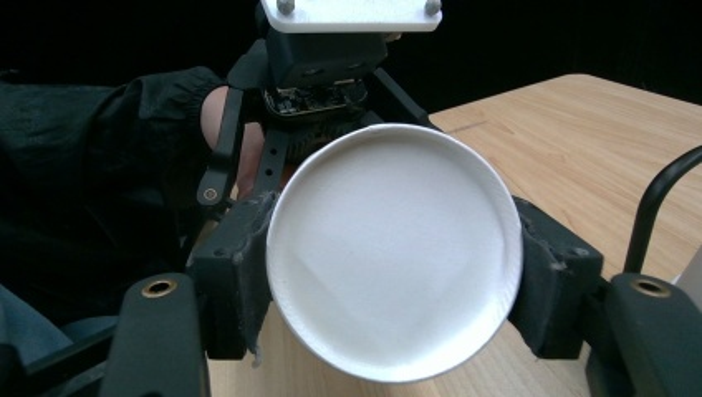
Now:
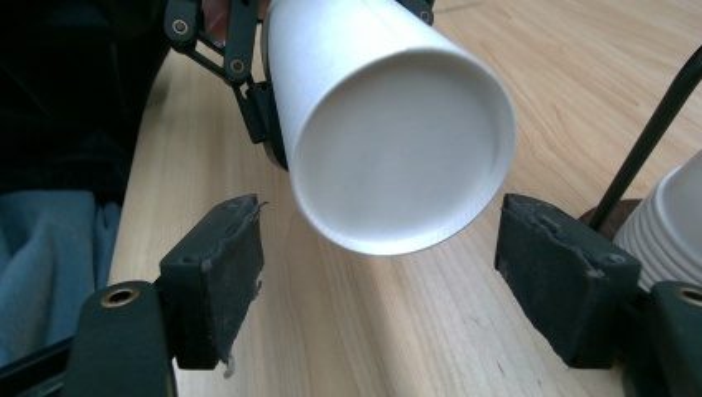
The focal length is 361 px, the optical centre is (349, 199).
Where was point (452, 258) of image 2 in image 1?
[483, 371]
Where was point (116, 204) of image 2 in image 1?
hidden
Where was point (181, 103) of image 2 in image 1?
hidden
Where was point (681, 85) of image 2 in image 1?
[643, 214]
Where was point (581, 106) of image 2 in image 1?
[590, 210]
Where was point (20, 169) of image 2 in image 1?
[91, 296]
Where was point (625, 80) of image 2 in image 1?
[627, 182]
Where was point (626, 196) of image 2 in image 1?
hidden
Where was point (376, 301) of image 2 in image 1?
out of view
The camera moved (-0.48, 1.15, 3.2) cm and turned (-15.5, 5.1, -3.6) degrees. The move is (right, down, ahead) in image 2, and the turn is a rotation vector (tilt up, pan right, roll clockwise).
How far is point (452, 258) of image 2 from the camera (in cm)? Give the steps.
Same point in image 1: (483, 371)
Lens distortion: small
Corrected for the turn = (483, 371) rotated by (15.5, -5.1, 3.6) degrees = (431, 266)
Parallax in x = 431 - 452 = -21 px
Pixels from centre = 431 - 349 = 82 px
Depth = (focal length · move right - pixels from centre · move ahead) / parallax = (361 · (-0.48) - 82 · 3.2) / (-21) = (-173.28 - 262.4) / (-21) = -435.68 / (-21) = 20.7 cm
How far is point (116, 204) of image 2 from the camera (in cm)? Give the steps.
Same point in image 1: hidden, so can't triangulate
Depth by eye ≈ 31.6 cm
